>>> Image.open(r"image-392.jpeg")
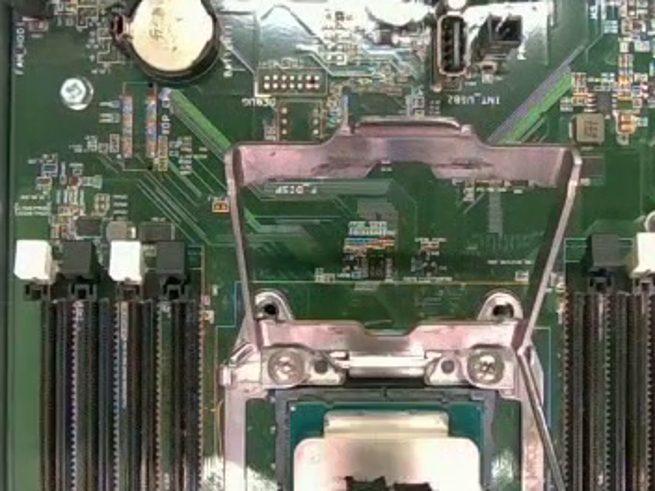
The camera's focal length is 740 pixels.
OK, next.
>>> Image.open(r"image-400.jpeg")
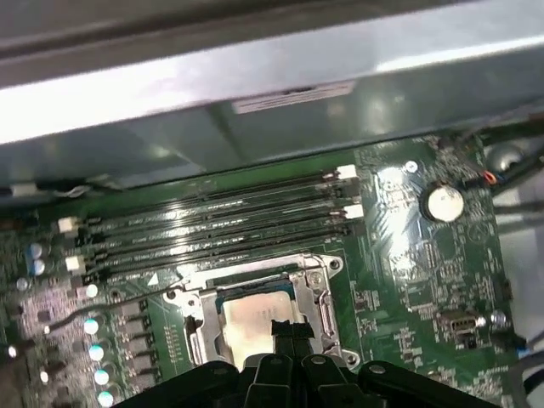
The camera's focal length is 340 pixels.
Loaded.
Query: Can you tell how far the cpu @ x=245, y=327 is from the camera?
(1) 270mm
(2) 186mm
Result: 2
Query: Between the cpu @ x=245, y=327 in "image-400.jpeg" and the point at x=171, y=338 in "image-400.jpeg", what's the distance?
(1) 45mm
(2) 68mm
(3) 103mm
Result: 1
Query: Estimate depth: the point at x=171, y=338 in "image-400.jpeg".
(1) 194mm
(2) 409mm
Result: 1
